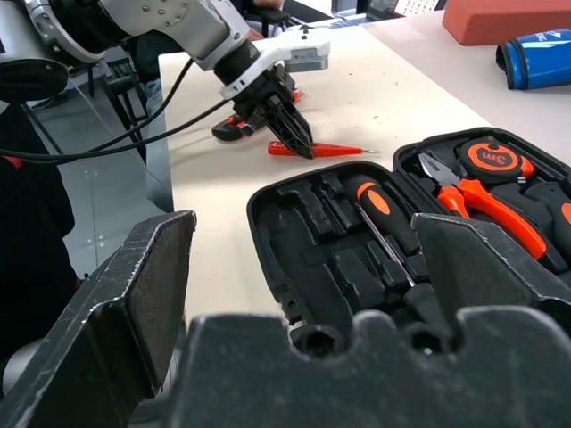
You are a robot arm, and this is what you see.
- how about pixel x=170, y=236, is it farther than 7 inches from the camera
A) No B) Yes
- A
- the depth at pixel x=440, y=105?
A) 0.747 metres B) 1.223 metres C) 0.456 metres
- C
